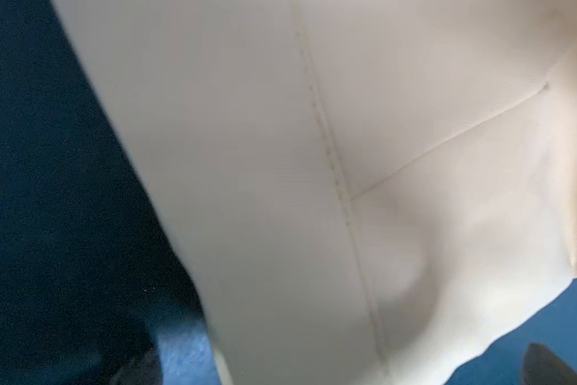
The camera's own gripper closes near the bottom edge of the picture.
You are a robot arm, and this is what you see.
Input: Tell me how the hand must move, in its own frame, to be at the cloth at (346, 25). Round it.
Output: right: 0 cm; up: 7 cm; forward: 4 cm
